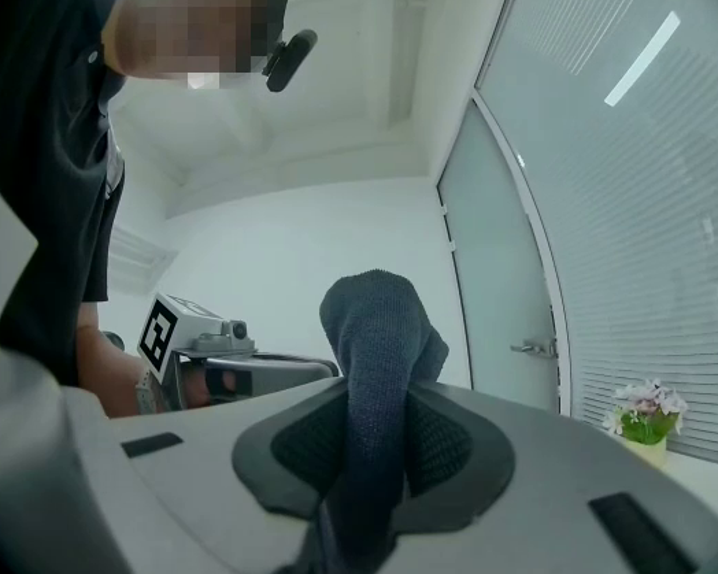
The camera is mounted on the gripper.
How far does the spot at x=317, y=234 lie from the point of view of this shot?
About 1.69 metres.
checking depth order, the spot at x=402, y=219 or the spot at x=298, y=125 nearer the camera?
The spot at x=402, y=219.
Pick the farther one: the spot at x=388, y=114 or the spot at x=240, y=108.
The spot at x=388, y=114.
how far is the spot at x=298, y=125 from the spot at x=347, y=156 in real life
About 0.83 metres.
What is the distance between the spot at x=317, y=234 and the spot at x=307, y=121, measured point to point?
About 1.50 metres.
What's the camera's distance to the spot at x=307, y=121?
About 1.95 metres.
